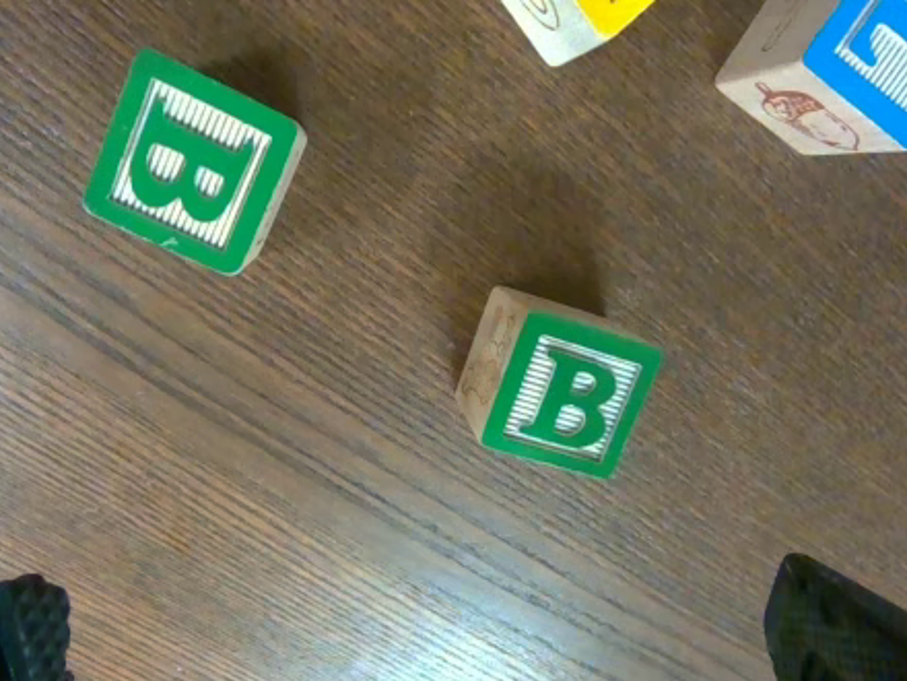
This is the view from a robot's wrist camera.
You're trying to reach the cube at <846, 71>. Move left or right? Right.
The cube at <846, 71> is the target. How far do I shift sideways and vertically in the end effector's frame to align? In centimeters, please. 8.3 cm to the right; 6.8 cm up.
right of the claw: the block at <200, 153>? No.
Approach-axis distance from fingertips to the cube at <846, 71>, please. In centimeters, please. ~6.3 cm.
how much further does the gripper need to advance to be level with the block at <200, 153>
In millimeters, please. ~51 mm.
